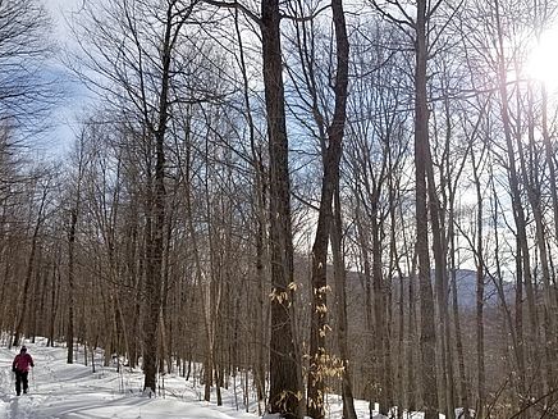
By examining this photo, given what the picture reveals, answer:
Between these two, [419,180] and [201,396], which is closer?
[419,180]

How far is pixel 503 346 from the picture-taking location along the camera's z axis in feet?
69.8

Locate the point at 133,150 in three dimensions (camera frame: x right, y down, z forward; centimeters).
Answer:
(-451, -183, 1660)

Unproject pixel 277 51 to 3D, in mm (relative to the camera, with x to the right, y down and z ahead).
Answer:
(-24, -2417, 8163)

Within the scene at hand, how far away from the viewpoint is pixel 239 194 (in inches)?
464

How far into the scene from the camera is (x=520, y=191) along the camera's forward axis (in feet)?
48.5

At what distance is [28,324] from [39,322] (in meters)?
0.97

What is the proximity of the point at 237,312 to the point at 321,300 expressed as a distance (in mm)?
10418

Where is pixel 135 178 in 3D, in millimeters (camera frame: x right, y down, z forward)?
(-4661, -992, 17284)

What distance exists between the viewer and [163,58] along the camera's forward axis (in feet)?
47.0

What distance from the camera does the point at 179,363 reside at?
29.4 m

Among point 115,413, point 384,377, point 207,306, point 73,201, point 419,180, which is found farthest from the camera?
point 73,201

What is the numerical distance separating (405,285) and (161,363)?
11055mm

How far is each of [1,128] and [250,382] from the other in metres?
14.1

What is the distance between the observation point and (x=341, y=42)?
8.95 meters

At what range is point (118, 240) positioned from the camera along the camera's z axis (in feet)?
74.4

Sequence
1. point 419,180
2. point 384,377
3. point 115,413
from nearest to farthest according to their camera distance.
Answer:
point 419,180 → point 115,413 → point 384,377

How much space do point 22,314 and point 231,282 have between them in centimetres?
2439

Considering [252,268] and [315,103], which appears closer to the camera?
[315,103]

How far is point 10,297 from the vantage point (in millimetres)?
42993

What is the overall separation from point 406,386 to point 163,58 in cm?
1478

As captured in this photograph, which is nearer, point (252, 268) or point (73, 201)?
point (252, 268)

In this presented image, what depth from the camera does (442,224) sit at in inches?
601
